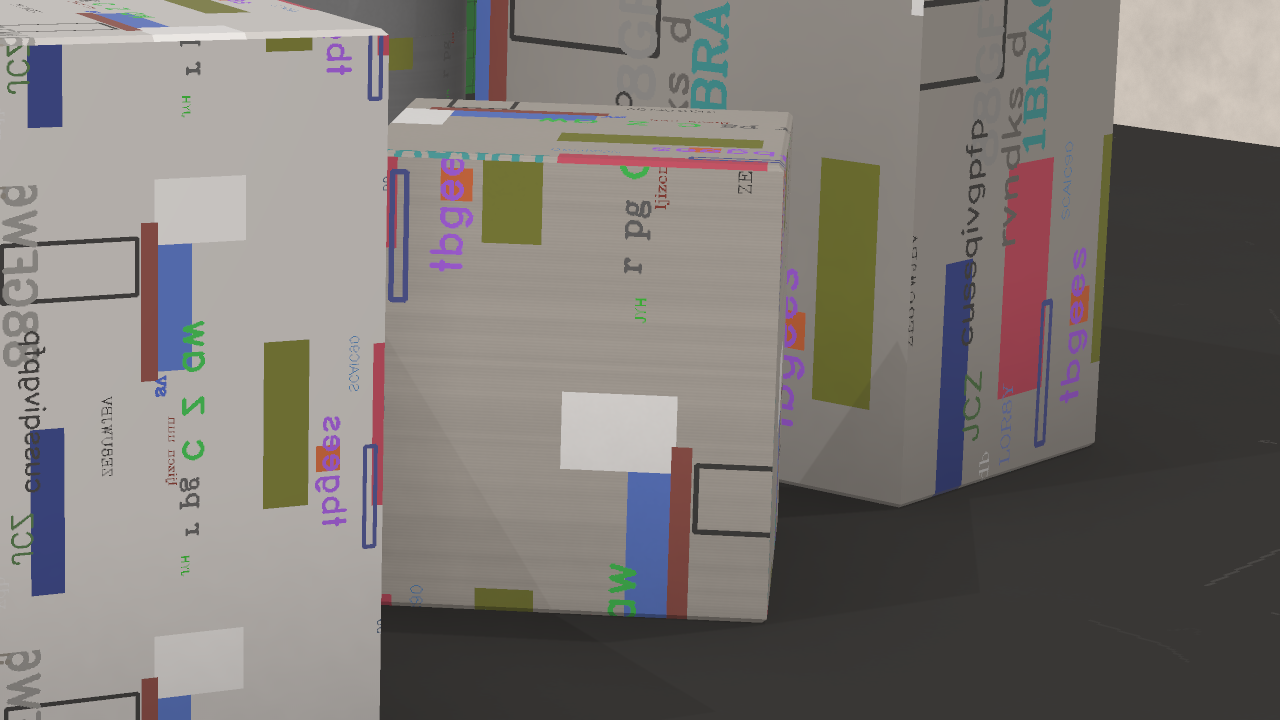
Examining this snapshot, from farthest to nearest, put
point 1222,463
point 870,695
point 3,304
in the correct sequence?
1. point 1222,463
2. point 870,695
3. point 3,304

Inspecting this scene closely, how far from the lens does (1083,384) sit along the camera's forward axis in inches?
25.55

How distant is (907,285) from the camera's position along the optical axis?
59.6 centimetres

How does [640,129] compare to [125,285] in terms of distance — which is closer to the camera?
[125,285]

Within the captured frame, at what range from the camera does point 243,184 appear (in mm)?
435

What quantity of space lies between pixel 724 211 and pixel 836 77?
8.8 centimetres

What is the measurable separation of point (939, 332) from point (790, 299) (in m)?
0.028

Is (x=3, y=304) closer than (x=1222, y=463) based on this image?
Yes

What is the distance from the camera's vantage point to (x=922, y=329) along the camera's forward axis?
0.600 metres

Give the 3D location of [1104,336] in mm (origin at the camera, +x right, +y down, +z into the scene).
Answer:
(104, -5, 761)

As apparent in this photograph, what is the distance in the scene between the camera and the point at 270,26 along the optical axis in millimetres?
439

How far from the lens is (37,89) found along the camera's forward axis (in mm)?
420

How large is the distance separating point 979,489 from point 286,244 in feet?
0.698

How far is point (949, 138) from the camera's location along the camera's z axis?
59.8 centimetres

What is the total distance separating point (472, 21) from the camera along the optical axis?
4.255m

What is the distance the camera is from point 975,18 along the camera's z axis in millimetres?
599

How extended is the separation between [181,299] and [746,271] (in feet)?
0.371

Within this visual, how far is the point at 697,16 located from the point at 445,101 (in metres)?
0.061

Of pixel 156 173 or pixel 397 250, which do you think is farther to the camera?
pixel 397 250

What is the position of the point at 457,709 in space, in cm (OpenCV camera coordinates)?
(-2.6, 5.0, 48.4)

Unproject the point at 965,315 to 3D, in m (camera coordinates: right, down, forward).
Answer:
(0.058, -0.008, 0.611)

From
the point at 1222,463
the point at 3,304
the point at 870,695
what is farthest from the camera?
the point at 1222,463

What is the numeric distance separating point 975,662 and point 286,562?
0.118m
